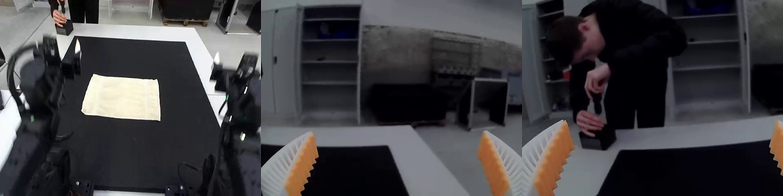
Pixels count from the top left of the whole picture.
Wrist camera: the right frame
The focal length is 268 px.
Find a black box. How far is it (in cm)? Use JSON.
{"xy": [597, 138], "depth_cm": 93.7}
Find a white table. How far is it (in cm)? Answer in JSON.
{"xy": [718, 132], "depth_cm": 104.4}
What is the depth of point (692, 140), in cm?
99.0
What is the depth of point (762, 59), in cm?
391.8
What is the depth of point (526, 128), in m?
3.37
